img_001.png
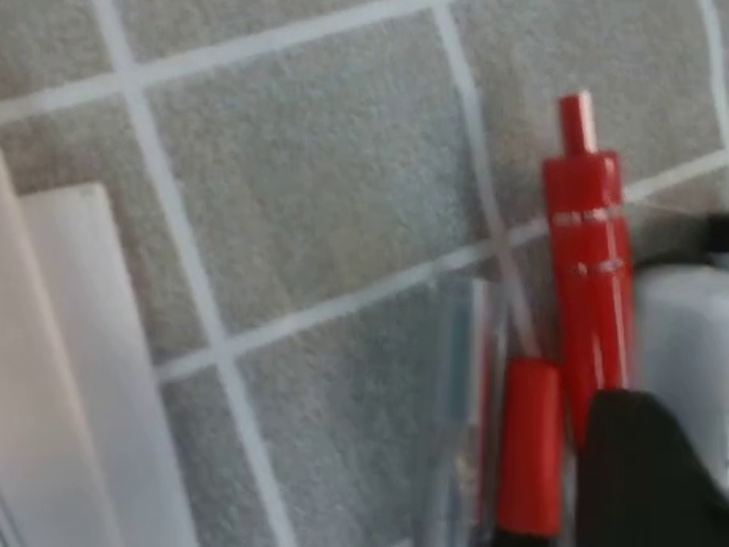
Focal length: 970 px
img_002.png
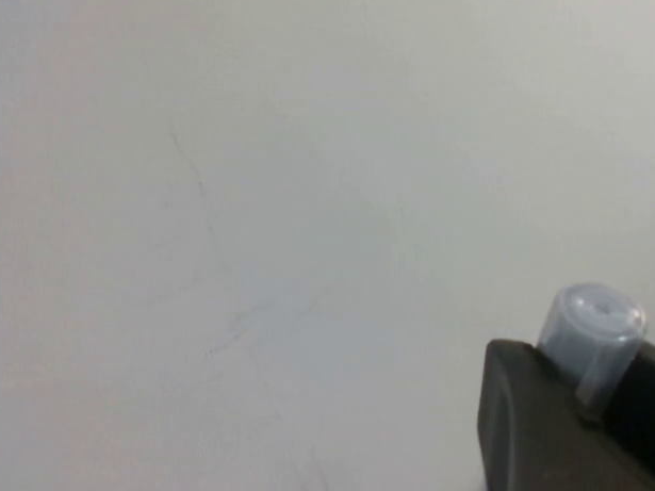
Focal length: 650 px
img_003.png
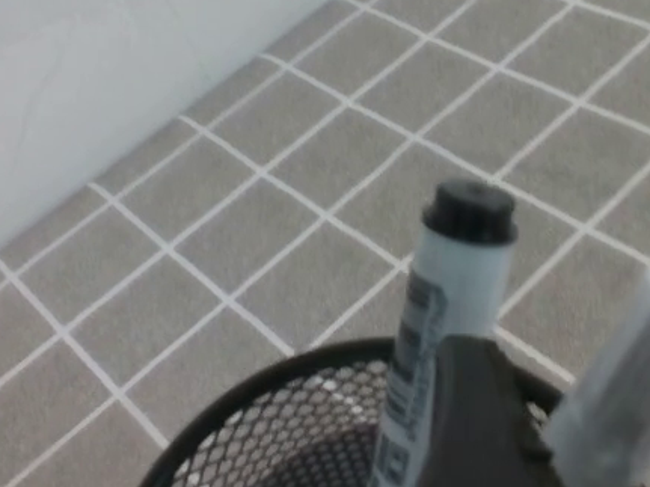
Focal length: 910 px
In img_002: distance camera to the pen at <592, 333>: 4in.
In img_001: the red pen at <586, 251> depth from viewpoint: 5in.
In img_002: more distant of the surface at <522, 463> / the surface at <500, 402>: The surface at <500, 402>.
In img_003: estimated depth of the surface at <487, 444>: 3in.
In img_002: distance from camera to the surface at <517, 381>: 4in.
